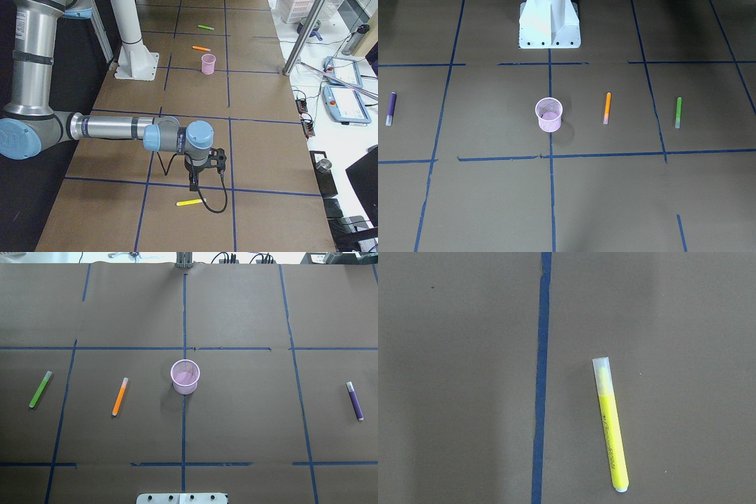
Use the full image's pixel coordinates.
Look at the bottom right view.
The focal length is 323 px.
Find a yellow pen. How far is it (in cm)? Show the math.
Position in the image: (610, 423)
Opposite edges: (600, 358), (622, 492)
Apparent size = sqrt((622 - 600)**2 + (492 - 358)**2) = 136 px
Physical size ~ 13.5 cm
Depth = focal length * physical size / apparent size = 323 * 13.5 / 136 = 32.1 cm
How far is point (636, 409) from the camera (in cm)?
32.5
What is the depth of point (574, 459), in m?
0.327
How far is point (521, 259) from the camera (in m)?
0.316
